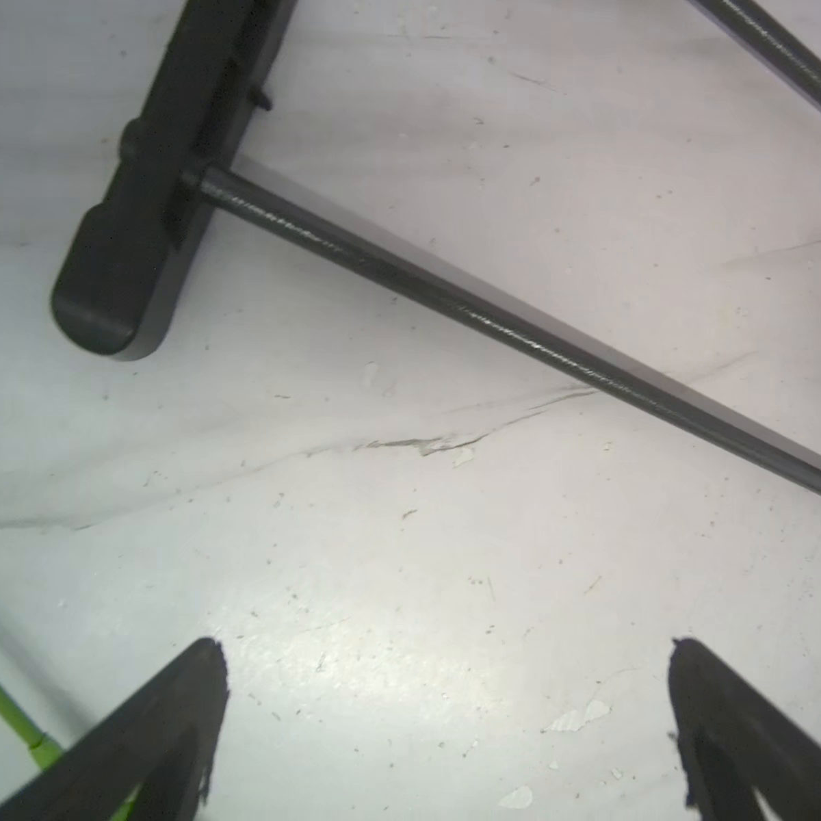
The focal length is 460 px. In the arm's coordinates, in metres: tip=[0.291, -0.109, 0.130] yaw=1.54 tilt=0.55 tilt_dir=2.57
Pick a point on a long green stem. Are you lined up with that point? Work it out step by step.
Long green stem: pixel (5, 711)
Spot straight below the gripper: (375, 527)
Error right in the image ≈ -0.127 m
Error up in the image ≈ -0.046 m
Image right, in the arm's axes = (cos(yaw), sin(yaw)) = (cos(1.54), sin(1.54)) = (0.031, 1.000)
Image up, in the arm's axes = (-sin(yaw), cos(yaw)) = (-1.000, 0.031)
Move = error right × image right + error up × image up = -0.127 × (0.031, 1.000) + (-0.046) × (-1.000, 0.031) = (0.042, -0.128) m
Target = tip + move = (0.291, -0.109) + (0.042, -0.128) = (0.333, -0.237) m
Distance to move = √(0.042² + (-0.128)²) = 0.135 m
Lined up (within 0.02 m)? 0.135 ≥ 0.02, so no
